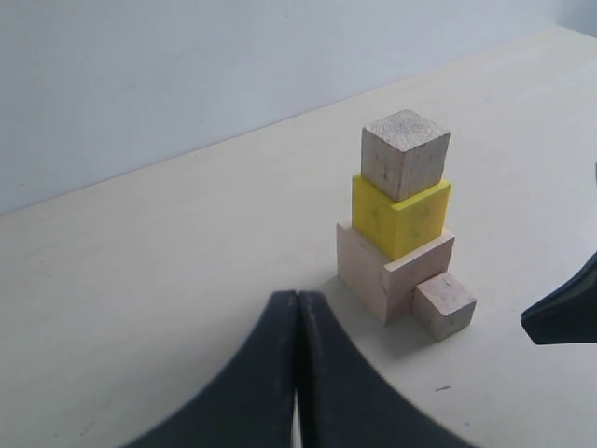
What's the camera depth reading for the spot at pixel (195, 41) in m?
0.555 m
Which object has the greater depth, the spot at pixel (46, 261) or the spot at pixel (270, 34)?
the spot at pixel (270, 34)
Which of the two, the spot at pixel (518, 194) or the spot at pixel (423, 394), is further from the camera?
the spot at pixel (518, 194)
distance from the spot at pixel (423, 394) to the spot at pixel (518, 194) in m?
0.288 m
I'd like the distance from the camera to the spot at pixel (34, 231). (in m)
0.537 m
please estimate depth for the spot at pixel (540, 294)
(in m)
0.434 m
